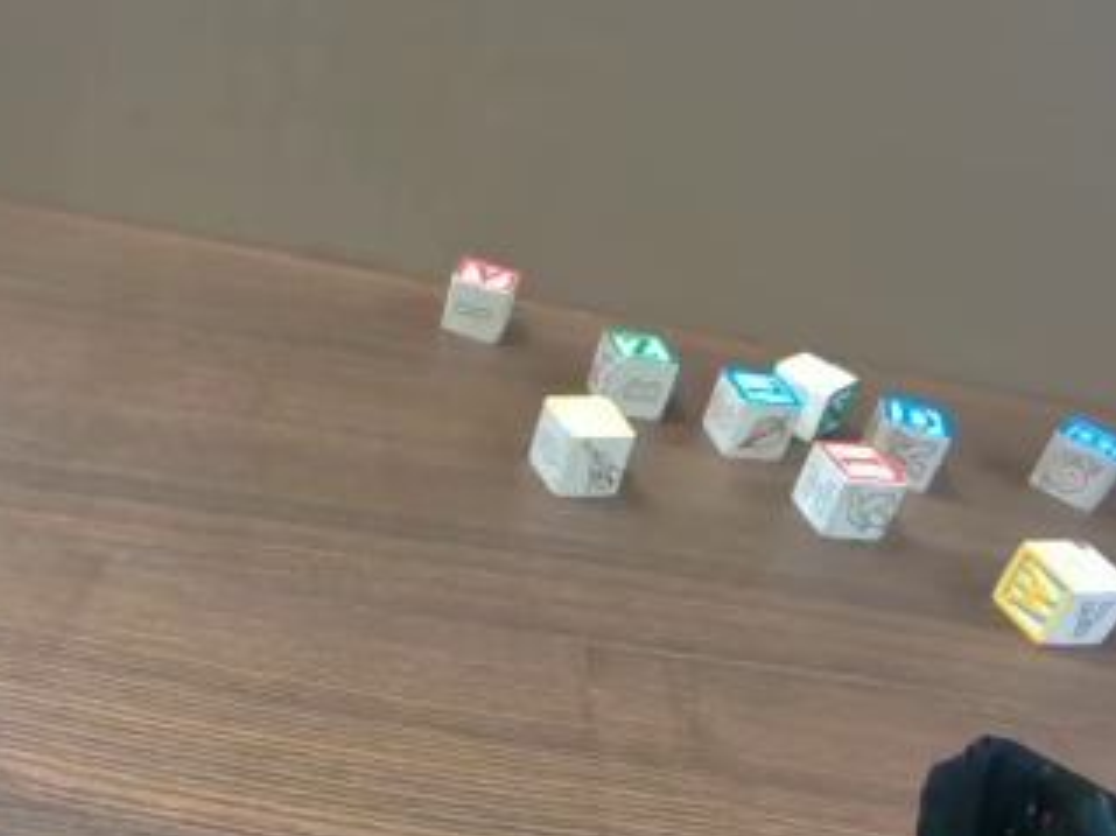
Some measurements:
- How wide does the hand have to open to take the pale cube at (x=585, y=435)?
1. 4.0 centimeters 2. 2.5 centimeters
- 1. 4.0 centimeters
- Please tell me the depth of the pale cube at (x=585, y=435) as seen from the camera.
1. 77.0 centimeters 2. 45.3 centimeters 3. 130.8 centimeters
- 2. 45.3 centimeters
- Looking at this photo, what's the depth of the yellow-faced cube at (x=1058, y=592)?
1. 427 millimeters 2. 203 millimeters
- 1. 427 millimeters
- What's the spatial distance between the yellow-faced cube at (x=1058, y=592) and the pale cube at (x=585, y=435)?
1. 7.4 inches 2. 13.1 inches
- 1. 7.4 inches
